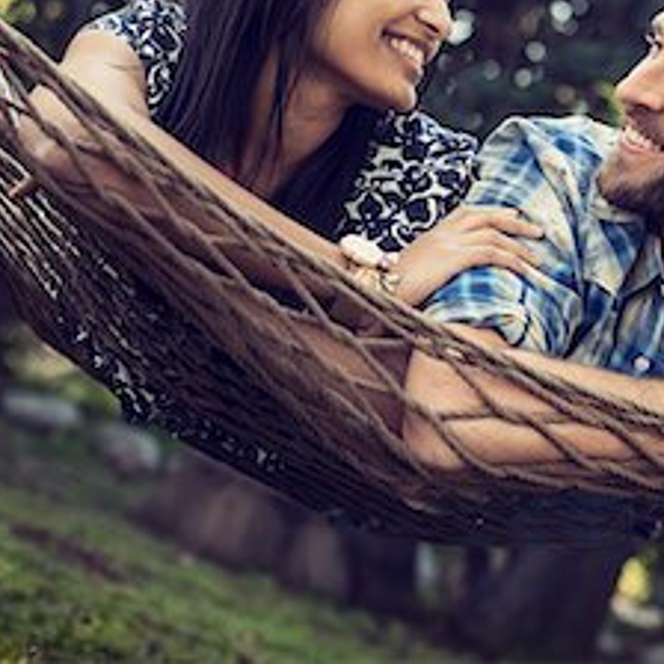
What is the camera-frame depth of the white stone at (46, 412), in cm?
518.8
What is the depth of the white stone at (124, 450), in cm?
506.2
